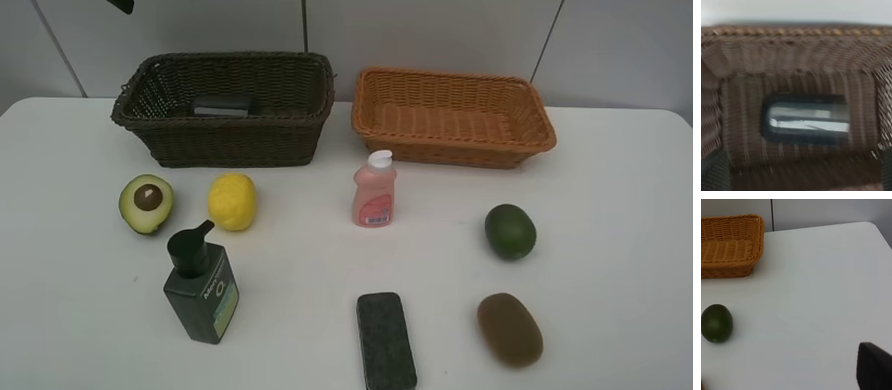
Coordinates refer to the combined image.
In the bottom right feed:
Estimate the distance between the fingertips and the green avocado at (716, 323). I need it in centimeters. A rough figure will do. roughly 30 cm
